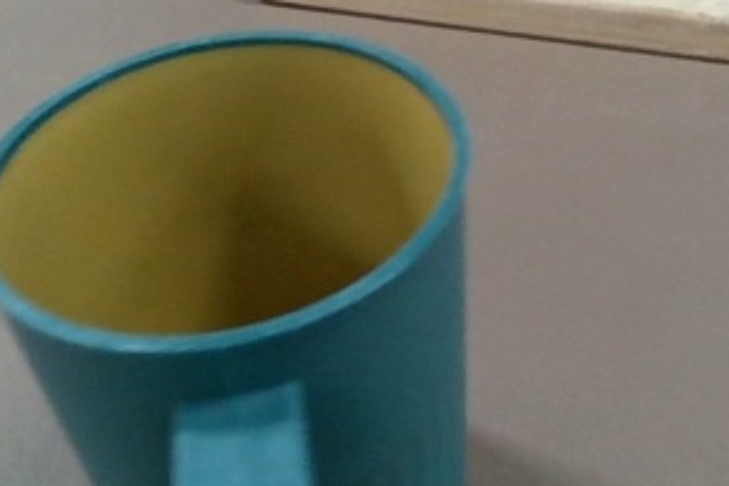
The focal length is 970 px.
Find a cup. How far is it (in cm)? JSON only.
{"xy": [214, 236], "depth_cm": 20.8}
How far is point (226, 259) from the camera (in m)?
0.21
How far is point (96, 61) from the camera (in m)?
0.39
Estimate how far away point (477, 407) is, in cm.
23.6
